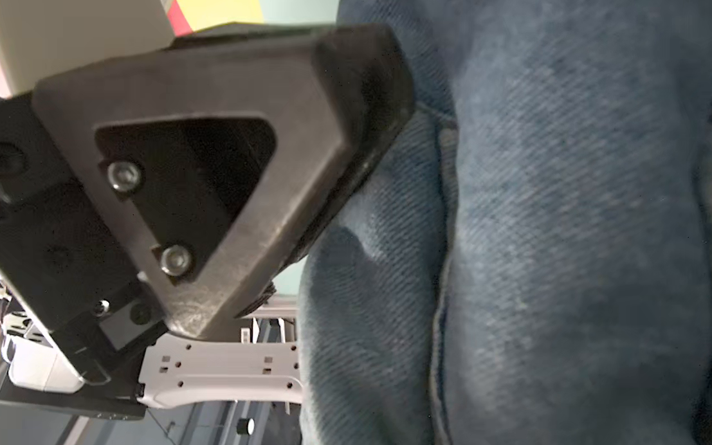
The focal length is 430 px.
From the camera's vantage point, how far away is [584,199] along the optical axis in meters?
0.059

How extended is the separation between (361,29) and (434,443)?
2.78 inches

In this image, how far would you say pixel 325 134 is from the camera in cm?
7.2

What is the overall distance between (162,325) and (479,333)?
4.36 inches

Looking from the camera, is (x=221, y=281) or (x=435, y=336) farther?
(x=221, y=281)

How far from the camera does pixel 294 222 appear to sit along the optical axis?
0.284 feet

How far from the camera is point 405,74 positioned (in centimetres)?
7.2

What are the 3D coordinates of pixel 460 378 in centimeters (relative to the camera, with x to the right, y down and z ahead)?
(1.8, 2.5, 7.2)

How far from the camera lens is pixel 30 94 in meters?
0.106

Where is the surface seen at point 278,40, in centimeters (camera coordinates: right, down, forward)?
(-1.2, -2.7, 7.2)

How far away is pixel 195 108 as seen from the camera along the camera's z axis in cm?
8.9

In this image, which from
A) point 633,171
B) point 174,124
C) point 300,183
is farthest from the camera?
point 174,124

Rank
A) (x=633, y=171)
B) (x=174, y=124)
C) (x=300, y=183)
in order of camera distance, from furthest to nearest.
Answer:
(x=174, y=124) → (x=300, y=183) → (x=633, y=171)

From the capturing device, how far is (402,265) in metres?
0.082

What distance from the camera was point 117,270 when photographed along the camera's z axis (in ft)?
0.392

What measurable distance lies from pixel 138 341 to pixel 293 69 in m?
0.112

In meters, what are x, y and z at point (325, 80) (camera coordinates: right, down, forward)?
(-0.005, -0.020, 0.068)

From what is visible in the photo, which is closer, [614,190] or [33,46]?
[614,190]

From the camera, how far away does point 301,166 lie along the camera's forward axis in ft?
0.256

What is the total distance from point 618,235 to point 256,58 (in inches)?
2.43

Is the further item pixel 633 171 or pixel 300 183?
pixel 300 183

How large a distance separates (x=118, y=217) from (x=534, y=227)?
0.321 feet
